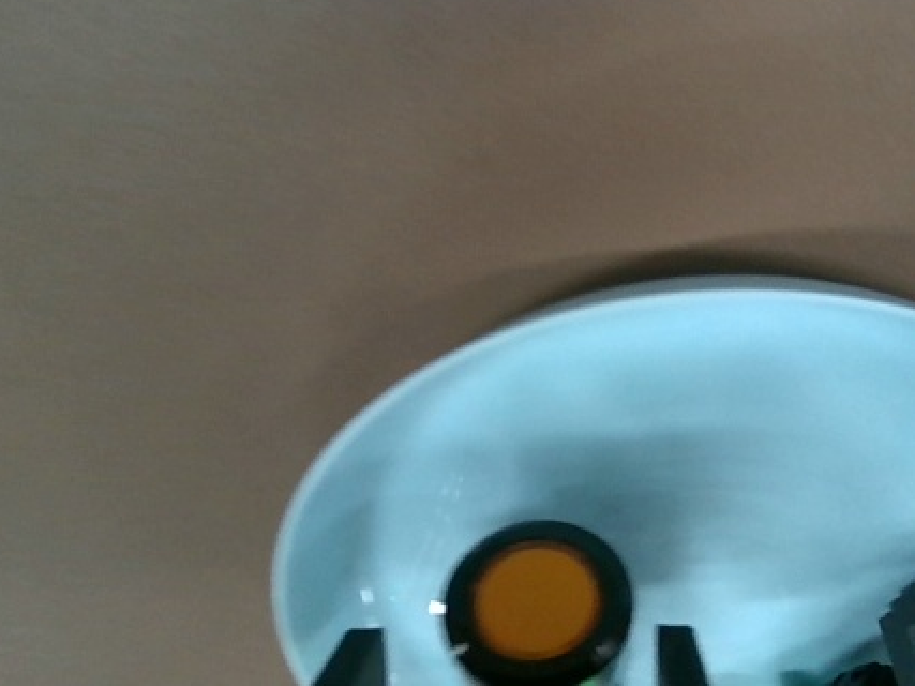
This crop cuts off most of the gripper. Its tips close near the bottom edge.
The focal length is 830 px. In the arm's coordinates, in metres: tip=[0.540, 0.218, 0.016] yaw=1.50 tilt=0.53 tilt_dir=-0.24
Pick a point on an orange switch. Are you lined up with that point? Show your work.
Orange switch: at (536, 614)
Spot straight below the gripper: (522, 668)
Offset right in the image ≈ 0.004 m
Offset up in the image ≈ 0.022 m
Image right, in the arm's axes = (cos(yaw), sin(yaw)) = (cos(1.50), sin(1.50)) = (0.071, 0.997)
Image up, in the arm's axes = (-sin(yaw), cos(yaw)) = (-0.997, 0.071)
Move = offset right * image right + offset up * image up = 0.004 * (0.071, 0.997) + 0.022 * (-0.997, 0.071) = (-0.022, 0.006) m
New position = tip + move = (0.540, 0.218) + (-0.022, 0.006) = (0.518, 0.224) m
Length of the move = sqrt((-0.022)^2 + 0.006^2) = 0.023 m
Lined up (within 0.02 m)? 0.023 >= 0.02, so no
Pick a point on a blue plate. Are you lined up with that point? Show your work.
Blue plate: at (740, 410)
Spot straight below the gripper: (522, 668)
Offset right in the image ≈ 0.040 m
Offset up in the image ≈ 0.047 m
Image right, in the arm's axes = (cos(yaw), sin(yaw)) = (cos(1.50), sin(1.50)) = (0.071, 0.997)
Image up, in the arm's axes = (-sin(yaw), cos(yaw)) = (-0.997, 0.071)
Move = offset right * image right + offset up * image up = 0.040 * (0.071, 0.997) + 0.047 * (-0.997, 0.071) = (-0.044, 0.043) m
New position = tip + move = (0.540, 0.218) + (-0.044, 0.043) = (0.496, 0.261) m
Length of the move = sqrt((-0.044)^2 + 0.043^2) = 0.062 m
Lined up (within 0.02 m)? 0.062 >= 0.02, so no
